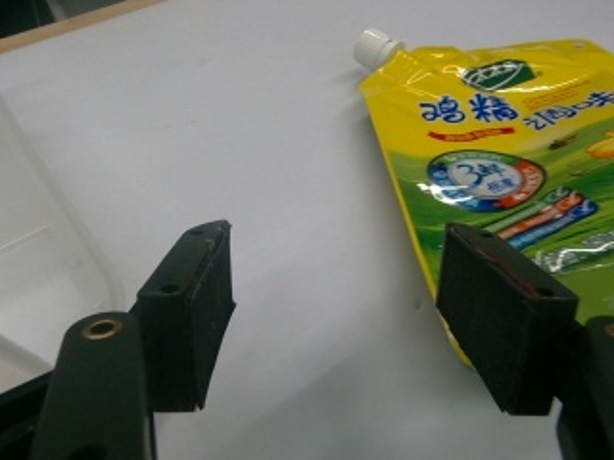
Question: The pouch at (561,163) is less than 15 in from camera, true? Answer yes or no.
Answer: yes

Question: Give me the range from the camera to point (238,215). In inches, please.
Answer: 7 in

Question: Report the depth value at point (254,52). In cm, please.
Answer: 27 cm

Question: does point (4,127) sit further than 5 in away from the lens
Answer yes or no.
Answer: yes

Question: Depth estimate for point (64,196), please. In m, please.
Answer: 0.19 m

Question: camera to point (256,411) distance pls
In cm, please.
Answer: 12 cm

